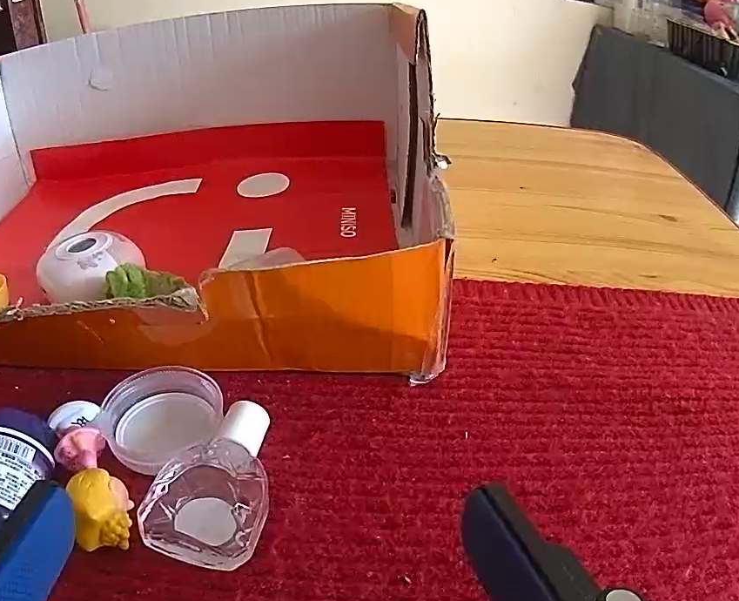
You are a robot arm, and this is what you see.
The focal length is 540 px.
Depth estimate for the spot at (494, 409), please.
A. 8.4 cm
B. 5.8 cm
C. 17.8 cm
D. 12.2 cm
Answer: C.
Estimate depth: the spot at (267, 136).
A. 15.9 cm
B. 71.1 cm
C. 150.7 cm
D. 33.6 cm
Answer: D.
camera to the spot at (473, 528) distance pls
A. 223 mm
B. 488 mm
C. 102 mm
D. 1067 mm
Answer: C.
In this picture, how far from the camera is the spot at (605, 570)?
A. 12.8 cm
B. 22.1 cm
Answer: A.
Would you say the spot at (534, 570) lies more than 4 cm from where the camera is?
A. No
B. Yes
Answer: B.
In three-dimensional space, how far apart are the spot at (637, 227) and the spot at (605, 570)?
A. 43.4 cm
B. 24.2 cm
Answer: B.
